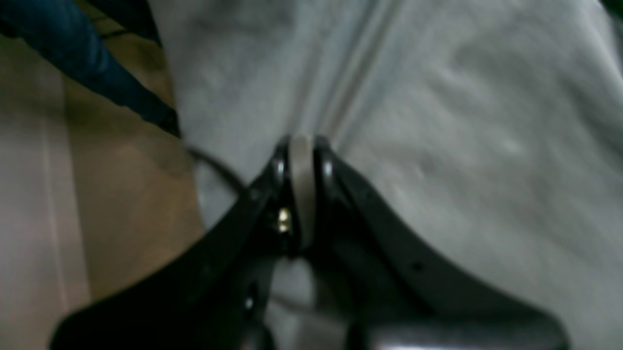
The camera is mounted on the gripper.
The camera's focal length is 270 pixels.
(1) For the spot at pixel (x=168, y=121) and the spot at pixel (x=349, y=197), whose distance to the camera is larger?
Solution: The spot at pixel (x=168, y=121).
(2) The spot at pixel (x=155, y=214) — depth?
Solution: 102 cm.
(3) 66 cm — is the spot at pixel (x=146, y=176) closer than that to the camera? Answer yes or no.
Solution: No.
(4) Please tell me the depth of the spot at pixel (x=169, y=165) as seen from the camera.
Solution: 102 cm.
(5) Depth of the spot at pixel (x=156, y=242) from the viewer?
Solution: 101 cm.
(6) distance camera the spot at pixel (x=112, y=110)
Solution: 112 cm.
